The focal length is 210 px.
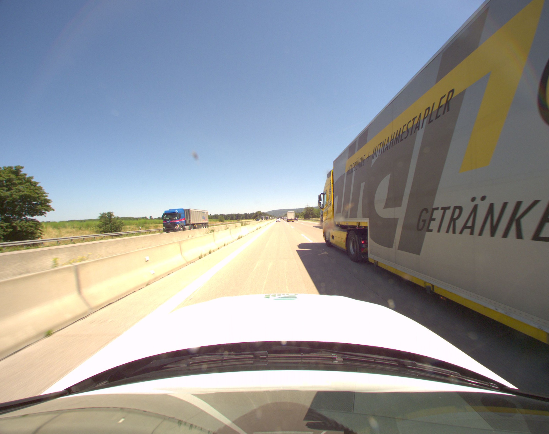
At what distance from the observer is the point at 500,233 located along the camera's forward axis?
2318 millimetres

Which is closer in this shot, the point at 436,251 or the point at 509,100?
the point at 509,100

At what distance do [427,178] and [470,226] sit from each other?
102 centimetres

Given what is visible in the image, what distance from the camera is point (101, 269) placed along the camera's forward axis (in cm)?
388

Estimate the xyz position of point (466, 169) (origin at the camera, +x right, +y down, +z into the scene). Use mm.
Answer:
(2489, -598, 2710)

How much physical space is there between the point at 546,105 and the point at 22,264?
341 inches

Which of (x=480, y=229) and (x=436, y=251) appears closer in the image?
(x=480, y=229)

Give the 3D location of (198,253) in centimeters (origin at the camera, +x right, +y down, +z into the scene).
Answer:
(-317, 145, 812)

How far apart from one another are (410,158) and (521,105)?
1753mm

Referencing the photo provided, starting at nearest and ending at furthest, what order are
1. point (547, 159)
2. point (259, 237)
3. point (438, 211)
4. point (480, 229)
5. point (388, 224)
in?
point (547, 159), point (480, 229), point (438, 211), point (388, 224), point (259, 237)

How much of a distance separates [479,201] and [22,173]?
119 ft

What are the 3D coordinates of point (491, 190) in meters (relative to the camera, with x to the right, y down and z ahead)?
(2.51, -0.29, 2.41)

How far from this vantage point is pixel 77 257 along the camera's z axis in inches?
222

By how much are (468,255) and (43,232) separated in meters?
37.9

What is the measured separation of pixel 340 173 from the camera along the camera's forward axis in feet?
27.1

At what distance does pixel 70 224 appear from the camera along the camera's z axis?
34378 mm

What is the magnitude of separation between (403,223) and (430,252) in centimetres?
84

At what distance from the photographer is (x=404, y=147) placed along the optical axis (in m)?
4.08

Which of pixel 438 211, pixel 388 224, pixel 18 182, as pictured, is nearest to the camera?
pixel 438 211

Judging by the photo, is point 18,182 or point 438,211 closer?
point 438,211

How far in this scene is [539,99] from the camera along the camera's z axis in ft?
6.39

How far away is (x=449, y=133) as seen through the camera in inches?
117

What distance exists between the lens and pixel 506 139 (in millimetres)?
2245
